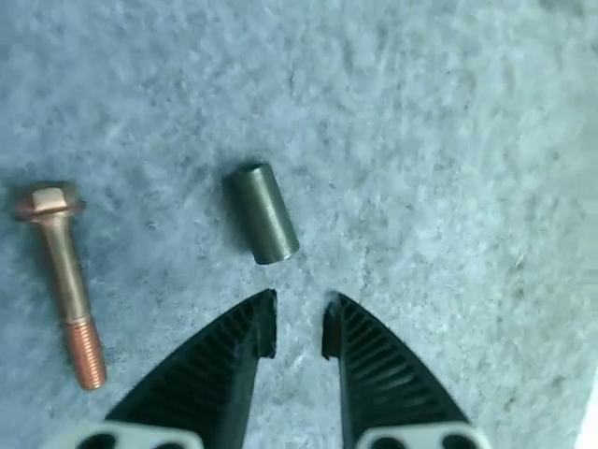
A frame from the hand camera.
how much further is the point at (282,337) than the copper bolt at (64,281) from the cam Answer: ~3.8cm.
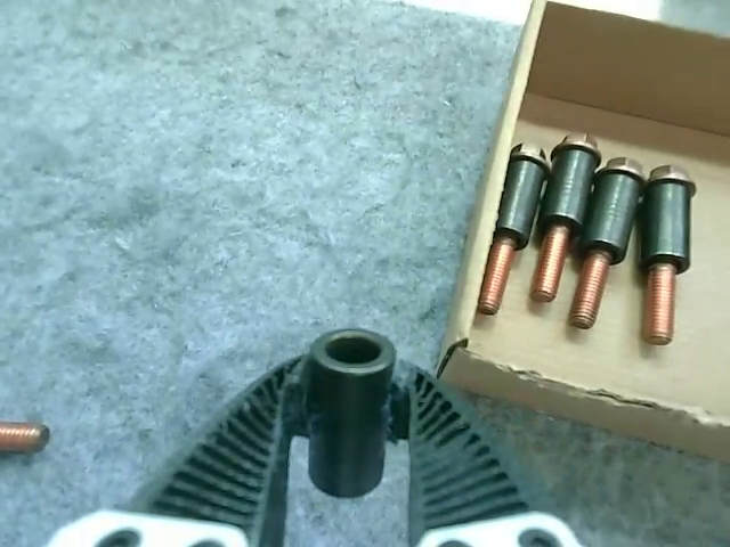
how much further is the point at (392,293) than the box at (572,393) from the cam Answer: ~6.1cm.
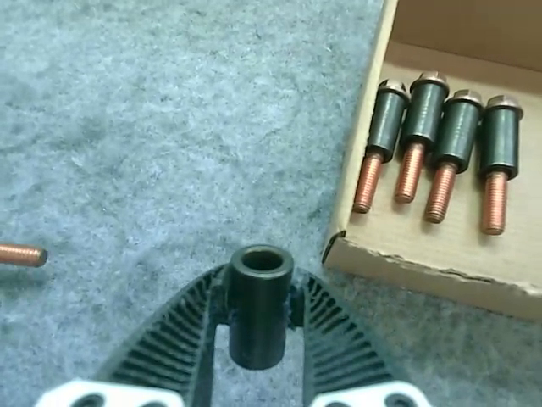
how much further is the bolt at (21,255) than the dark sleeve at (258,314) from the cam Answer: ~5.6cm.
